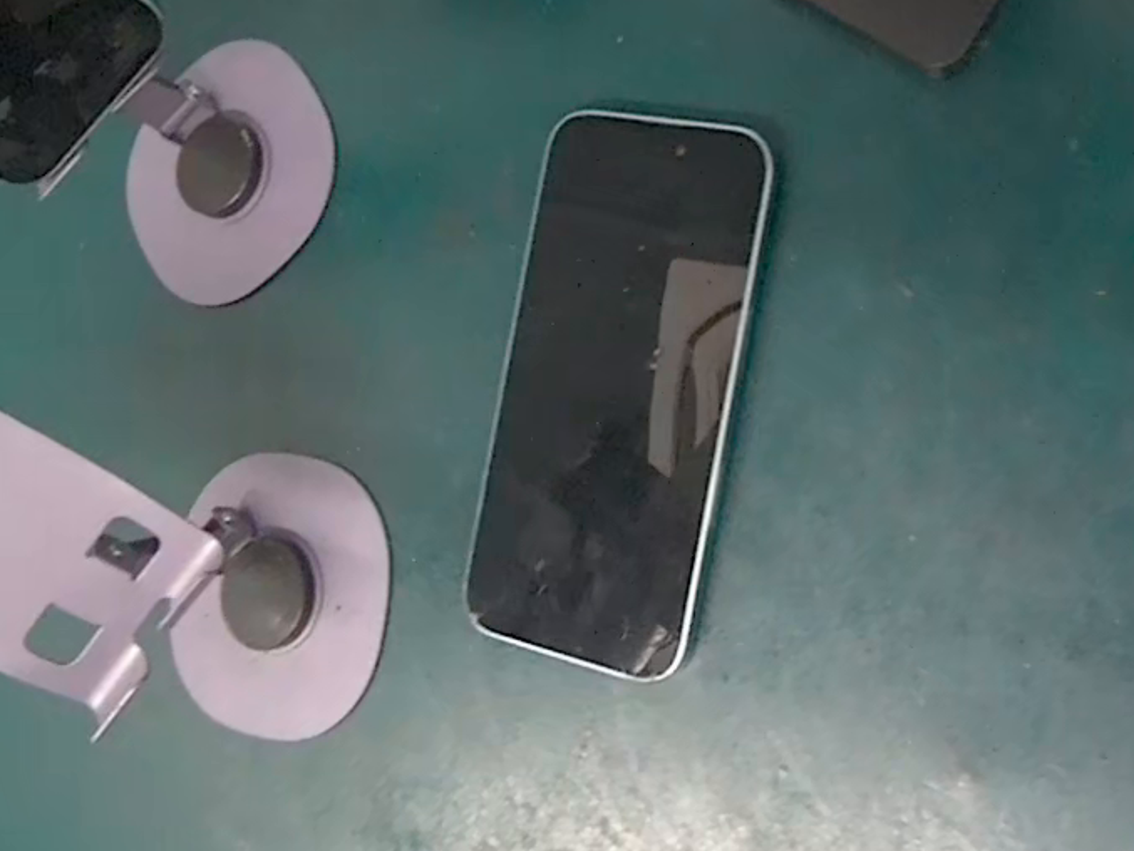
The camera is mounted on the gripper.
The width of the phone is 7.0 cm.
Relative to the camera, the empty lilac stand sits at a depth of 29.3 cm.
